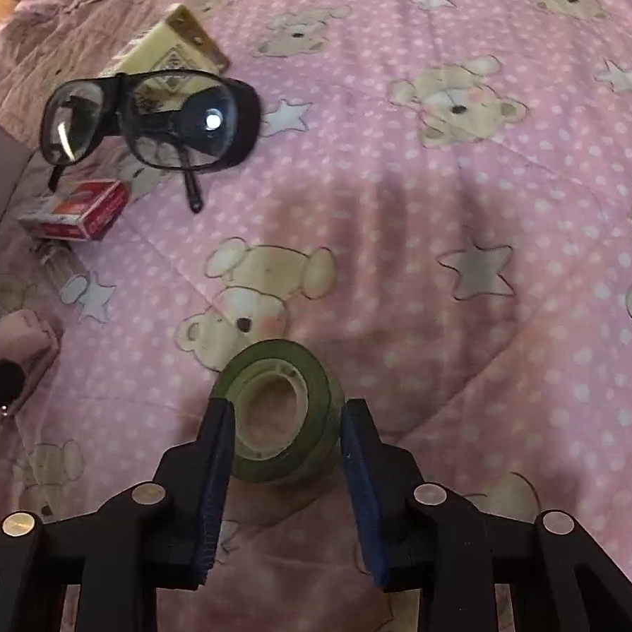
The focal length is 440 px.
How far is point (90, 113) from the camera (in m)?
0.221
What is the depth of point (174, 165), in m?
0.221
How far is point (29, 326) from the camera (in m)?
0.191
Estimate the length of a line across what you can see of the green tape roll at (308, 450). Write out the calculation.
Real span ≈ 4.6 cm
Edge pixels: (264, 341), (299, 479)
Span in the image = √((299 - 264)² + (479 - 341)²) = 142 px
